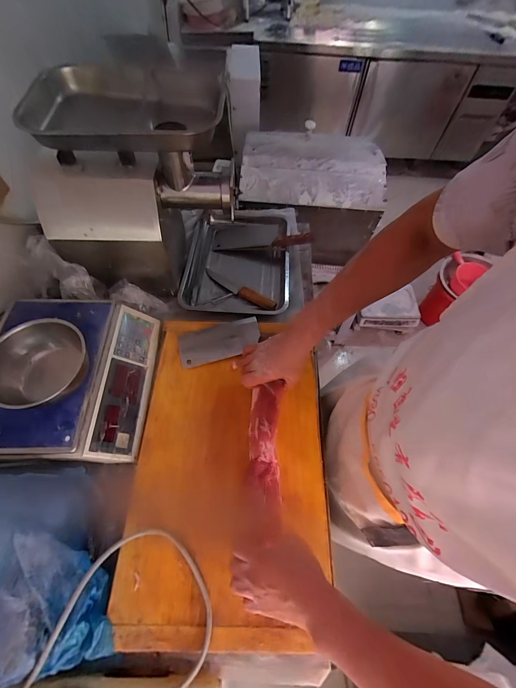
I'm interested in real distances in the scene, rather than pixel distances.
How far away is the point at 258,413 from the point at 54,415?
370mm

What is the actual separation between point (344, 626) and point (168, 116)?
867 millimetres

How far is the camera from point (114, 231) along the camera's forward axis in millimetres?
616

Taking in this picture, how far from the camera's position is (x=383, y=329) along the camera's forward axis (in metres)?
1.818

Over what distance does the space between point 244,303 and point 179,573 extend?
59.5 cm

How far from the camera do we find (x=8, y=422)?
50.7 centimetres

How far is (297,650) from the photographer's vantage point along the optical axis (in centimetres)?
43.7

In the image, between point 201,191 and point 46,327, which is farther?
point 201,191

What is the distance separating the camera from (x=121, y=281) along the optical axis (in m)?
0.712

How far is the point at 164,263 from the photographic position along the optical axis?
0.693 meters

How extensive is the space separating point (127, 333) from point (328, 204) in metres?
0.847

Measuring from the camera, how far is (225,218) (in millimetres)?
946

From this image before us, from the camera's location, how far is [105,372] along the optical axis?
59.7cm

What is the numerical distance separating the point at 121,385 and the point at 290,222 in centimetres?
76.1

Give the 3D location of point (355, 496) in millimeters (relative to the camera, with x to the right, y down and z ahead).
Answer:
(173, 270, 513)

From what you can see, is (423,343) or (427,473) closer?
(427,473)

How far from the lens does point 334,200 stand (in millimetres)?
1072

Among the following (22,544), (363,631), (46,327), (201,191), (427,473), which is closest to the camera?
(427,473)

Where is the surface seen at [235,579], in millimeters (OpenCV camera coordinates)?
(-33, 347, 429)

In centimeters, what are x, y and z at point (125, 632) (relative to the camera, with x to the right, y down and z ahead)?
(-20.0, 43.5, 43.9)

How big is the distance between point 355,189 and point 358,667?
123.0cm

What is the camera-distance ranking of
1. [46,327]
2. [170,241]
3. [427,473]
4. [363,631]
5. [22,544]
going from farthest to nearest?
[170,241] → [46,327] → [22,544] → [363,631] → [427,473]
